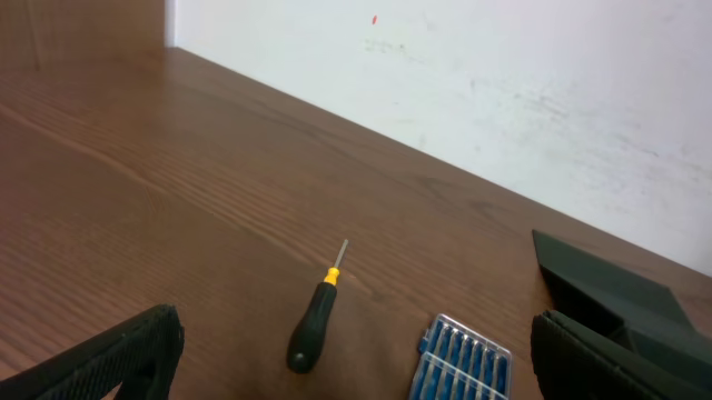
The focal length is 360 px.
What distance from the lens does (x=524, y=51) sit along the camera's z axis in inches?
19.36

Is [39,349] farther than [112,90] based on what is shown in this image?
No

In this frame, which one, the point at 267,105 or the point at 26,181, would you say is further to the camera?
the point at 267,105

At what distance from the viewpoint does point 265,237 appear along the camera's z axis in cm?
35.0

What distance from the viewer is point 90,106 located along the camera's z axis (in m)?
0.45

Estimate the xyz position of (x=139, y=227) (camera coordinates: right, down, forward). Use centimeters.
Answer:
(-19.3, 2.3, 31.6)

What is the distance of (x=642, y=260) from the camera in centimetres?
53.1

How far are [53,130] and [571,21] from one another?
0.63 m

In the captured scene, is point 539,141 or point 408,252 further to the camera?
point 539,141

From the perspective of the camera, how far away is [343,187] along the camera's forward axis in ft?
1.51

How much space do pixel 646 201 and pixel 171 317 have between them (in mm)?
648

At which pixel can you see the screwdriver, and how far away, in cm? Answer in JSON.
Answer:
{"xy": [315, 322], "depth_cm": 26.7}

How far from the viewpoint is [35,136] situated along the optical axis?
37.5 centimetres

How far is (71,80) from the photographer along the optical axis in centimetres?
48.4

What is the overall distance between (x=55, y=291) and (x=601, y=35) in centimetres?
62.4

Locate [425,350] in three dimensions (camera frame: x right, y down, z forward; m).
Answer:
(0.053, 0.119, 0.285)

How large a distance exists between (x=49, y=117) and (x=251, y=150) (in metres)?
0.22

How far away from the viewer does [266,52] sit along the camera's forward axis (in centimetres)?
62.0
